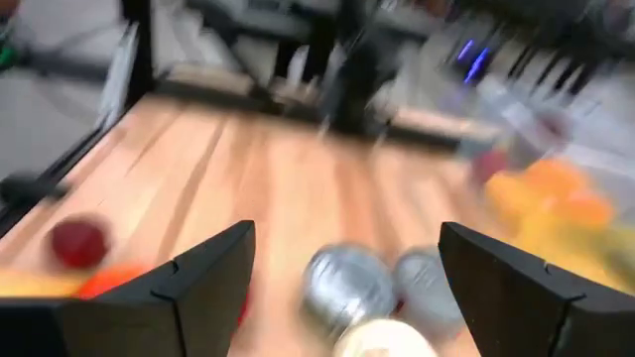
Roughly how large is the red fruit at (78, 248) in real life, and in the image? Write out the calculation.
Real span ~ 4.1 cm
Endpoints: (78, 218), (78, 269)
Span in the image = 269 - 218 = 51 px
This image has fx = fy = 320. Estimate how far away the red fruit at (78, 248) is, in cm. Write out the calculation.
Depth = focal length * real span / span in the image = 320 * 4.1 / 51 = 25.7 cm
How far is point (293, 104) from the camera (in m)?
0.61
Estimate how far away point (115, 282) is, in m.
0.23
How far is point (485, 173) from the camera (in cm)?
54.7
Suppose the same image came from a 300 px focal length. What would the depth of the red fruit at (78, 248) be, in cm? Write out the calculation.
Depth = focal length * real span / span in the image = 300 * 4.1 / 51 = 24.1 cm
